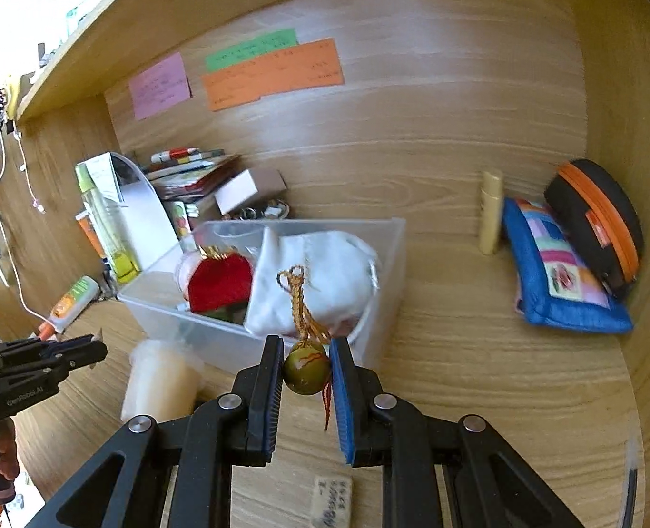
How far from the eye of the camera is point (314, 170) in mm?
397

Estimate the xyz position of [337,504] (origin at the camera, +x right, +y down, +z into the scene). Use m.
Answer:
(0.011, 0.143, 0.133)

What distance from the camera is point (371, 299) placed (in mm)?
183

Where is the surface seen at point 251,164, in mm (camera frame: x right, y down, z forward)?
(-111, -153, 421)

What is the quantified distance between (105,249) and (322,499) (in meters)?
0.469

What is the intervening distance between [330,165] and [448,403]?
32.0 centimetres

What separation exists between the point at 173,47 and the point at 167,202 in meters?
0.256

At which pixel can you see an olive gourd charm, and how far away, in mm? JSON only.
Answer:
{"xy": [306, 372], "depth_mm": 98}

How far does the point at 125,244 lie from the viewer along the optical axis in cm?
42.1

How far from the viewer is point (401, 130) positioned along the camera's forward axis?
0.330m

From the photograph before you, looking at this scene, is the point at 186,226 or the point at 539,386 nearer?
the point at 539,386

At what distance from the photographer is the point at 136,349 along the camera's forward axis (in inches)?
7.60

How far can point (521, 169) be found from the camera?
0.976 feet

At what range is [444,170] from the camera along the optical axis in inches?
13.36

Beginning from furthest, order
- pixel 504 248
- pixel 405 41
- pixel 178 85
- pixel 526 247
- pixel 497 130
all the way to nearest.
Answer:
1. pixel 178 85
2. pixel 504 248
3. pixel 497 130
4. pixel 405 41
5. pixel 526 247

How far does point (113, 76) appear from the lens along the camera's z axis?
33.0 centimetres

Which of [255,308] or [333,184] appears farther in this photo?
[333,184]

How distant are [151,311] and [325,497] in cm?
20.7
